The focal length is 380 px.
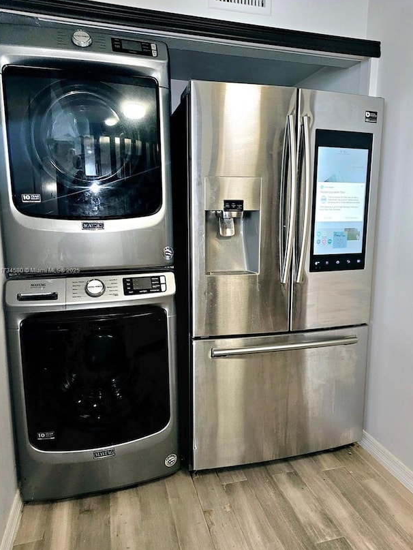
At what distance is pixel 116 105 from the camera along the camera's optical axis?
1534mm

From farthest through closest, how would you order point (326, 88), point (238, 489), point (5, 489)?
point (326, 88) → point (238, 489) → point (5, 489)

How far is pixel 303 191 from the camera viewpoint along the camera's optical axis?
5.61 ft

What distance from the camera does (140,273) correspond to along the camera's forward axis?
1.65 m

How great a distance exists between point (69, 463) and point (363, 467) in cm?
140

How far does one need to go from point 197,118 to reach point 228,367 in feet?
3.59

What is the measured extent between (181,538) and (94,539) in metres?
0.34

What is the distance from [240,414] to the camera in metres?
1.82

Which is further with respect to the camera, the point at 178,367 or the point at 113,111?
the point at 178,367

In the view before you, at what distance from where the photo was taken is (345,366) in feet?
6.37

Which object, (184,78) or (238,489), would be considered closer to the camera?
(238,489)

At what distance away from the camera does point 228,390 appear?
5.84 feet

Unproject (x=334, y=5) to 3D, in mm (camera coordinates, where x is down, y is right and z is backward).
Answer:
(-1276, 606, -1794)

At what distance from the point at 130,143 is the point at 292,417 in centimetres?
148

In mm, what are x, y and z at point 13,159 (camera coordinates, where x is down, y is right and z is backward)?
(-441, -732, -1455)

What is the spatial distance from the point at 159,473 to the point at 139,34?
196 cm

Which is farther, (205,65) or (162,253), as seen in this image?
(205,65)

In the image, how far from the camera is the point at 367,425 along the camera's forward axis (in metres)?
2.05

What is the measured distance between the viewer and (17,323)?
152cm

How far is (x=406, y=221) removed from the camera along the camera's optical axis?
1.74 meters

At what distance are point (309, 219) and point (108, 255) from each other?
0.90 metres

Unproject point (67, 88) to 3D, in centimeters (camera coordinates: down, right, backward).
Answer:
(-72, -54, -148)

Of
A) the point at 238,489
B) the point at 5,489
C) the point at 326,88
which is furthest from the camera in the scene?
the point at 326,88
